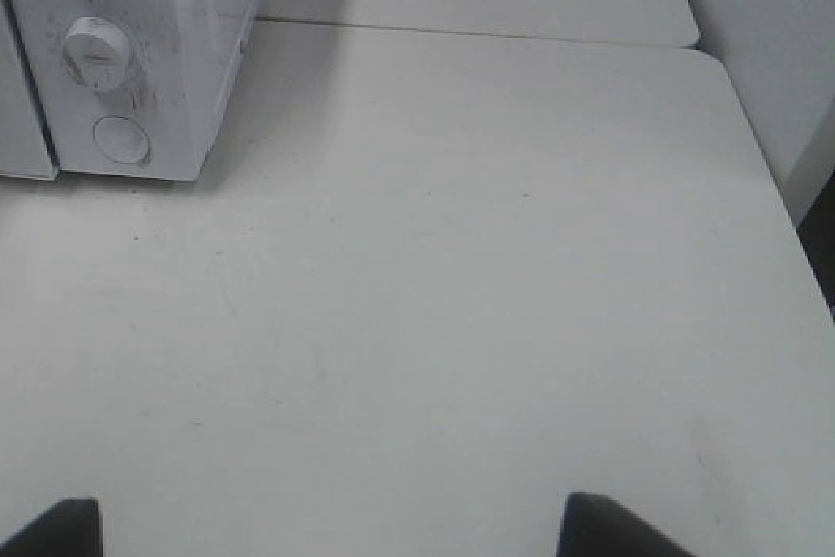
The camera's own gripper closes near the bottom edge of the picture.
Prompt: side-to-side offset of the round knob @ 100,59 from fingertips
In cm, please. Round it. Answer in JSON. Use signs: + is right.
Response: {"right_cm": -12}

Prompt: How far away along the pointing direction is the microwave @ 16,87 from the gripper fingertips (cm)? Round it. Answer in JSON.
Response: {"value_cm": 41}

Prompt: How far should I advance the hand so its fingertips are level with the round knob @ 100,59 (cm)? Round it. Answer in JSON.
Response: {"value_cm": 37}

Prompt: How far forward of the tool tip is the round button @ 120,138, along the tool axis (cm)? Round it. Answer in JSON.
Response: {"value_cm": 42}

